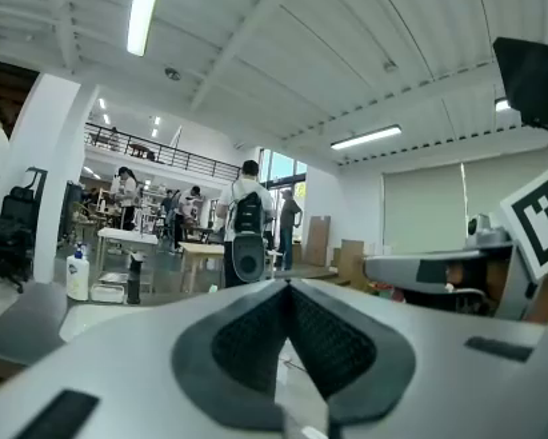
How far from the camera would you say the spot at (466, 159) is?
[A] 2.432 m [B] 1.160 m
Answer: A
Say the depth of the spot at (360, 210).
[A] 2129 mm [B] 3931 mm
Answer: B
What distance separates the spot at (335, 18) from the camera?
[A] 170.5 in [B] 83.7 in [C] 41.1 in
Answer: C
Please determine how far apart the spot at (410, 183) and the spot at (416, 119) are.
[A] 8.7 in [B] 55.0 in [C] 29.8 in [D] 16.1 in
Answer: B
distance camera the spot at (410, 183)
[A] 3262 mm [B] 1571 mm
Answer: A
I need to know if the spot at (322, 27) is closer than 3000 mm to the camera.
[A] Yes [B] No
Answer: A
